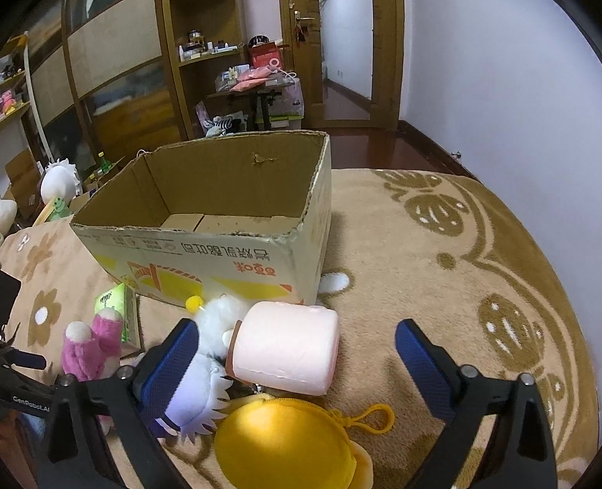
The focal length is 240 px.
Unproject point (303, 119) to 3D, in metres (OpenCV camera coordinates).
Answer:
(0.023, -0.993, 1.735)

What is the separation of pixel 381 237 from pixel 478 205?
21.8cm

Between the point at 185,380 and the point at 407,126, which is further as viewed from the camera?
the point at 407,126

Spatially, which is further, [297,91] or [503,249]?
[297,91]

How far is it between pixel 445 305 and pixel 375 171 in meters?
0.252

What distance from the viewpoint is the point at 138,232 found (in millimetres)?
133

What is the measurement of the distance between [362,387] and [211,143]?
10.79 inches

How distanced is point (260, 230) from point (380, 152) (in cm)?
149.0

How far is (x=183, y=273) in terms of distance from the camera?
0.160 m

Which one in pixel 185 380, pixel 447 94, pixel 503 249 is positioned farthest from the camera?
pixel 447 94

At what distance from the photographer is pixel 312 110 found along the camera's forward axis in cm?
168.3

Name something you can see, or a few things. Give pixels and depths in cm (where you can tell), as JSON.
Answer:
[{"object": "pink bear", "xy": [94, 346]}, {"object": "pink soft roll", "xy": [287, 346], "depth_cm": 11.0}, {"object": "green pack", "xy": [113, 302], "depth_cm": 18.8}, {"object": "yellow pouch", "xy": [287, 448], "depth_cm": 9.8}, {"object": "white plush", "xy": [220, 317], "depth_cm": 15.6}]

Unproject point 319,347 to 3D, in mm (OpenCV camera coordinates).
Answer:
(9, 50, 108)

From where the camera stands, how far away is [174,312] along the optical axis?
21.5 centimetres

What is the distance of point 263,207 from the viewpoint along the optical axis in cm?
28.7

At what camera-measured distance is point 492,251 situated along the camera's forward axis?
24.1 centimetres

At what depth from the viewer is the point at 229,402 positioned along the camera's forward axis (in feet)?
0.418

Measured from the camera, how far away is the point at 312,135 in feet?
0.691
